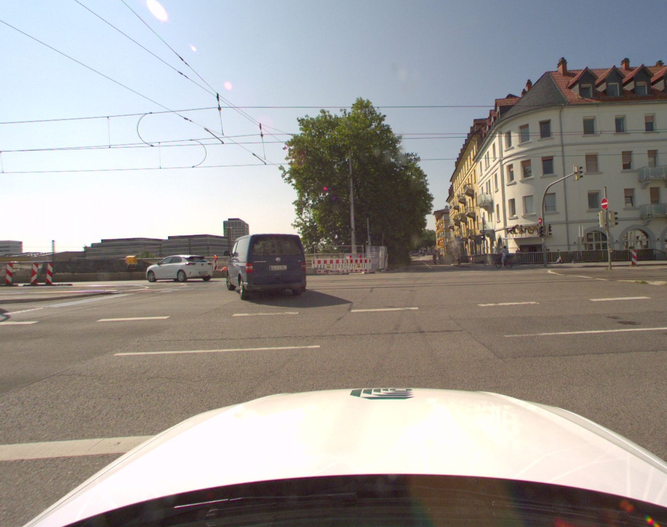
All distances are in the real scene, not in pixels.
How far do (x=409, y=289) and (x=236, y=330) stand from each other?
6447mm

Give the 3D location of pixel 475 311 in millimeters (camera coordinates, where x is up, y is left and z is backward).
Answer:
(-1054, -3157, -8085)

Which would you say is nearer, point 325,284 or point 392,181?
point 325,284

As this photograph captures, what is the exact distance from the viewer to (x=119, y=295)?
13.9 metres

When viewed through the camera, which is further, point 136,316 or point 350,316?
point 136,316

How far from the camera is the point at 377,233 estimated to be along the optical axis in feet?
114

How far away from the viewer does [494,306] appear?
8507mm

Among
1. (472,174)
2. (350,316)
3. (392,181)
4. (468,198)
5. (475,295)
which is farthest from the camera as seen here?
(468,198)

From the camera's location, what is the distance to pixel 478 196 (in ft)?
170

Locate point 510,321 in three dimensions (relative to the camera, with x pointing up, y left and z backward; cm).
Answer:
(-111, -342, -694)

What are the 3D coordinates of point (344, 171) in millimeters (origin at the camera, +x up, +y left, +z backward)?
(8172, -1157, -33535)

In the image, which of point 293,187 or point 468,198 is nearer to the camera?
point 293,187

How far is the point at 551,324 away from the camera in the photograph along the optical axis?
6.53 metres

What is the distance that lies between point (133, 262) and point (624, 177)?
4494cm

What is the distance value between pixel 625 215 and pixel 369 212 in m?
23.3

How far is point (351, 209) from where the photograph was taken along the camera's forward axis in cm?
3445

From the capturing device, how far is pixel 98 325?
866 centimetres

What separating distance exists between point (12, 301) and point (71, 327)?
21.9 feet

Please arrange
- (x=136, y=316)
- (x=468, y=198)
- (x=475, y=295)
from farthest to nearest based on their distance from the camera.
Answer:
(x=468, y=198), (x=475, y=295), (x=136, y=316)

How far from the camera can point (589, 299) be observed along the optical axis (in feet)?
29.1

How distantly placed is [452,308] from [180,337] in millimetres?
5722

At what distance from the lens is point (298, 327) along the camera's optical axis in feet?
24.4

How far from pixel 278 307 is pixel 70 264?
3483cm
